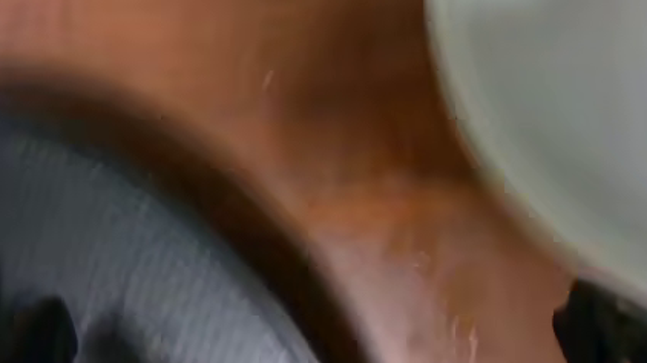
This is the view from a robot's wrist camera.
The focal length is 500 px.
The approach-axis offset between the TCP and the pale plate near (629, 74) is 70 mm.
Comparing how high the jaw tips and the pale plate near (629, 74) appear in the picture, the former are lower.
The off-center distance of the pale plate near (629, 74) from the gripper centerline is 96 mm right.
